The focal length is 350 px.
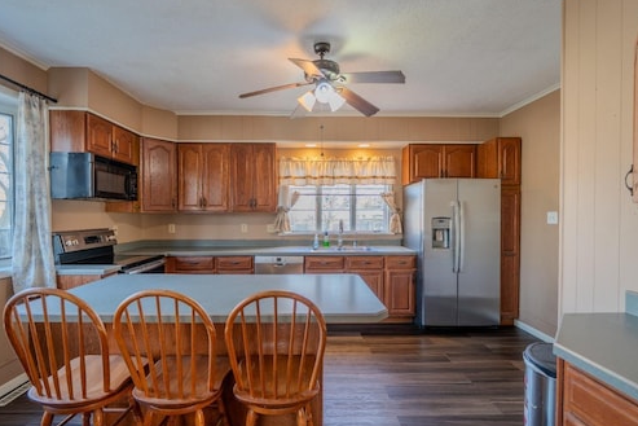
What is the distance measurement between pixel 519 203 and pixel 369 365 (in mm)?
2593

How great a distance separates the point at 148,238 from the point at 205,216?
2.51 ft

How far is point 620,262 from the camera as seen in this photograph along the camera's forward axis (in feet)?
5.36

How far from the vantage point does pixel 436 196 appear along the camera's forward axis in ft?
13.3

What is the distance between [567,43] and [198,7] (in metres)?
2.11

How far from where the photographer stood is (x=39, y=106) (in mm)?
2889

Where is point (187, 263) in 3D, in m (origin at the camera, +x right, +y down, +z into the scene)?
(-1.55, 0.59, 4.12)

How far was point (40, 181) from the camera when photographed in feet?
9.27

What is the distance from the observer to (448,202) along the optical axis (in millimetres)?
4036

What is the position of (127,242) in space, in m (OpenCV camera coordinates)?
(-2.27, 0.36, 4.16)

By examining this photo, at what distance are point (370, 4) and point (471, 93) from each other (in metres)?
2.05

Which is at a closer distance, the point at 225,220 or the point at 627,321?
the point at 627,321

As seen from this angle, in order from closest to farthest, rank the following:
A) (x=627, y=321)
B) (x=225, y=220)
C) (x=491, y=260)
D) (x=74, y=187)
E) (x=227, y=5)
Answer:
(x=627, y=321), (x=227, y=5), (x=74, y=187), (x=491, y=260), (x=225, y=220)

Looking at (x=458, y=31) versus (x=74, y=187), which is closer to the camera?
(x=458, y=31)

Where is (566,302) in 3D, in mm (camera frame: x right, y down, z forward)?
(1360, 494, 1955)

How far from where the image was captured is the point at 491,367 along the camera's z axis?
10.0 ft

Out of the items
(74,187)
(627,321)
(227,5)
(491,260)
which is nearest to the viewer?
(627,321)

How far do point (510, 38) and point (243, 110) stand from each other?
2927 mm

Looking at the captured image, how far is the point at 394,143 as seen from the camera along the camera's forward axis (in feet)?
15.1

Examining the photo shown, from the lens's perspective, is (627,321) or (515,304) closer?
(627,321)

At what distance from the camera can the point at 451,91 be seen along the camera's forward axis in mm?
3650

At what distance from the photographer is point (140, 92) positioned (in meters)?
3.73

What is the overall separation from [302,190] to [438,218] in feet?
6.02
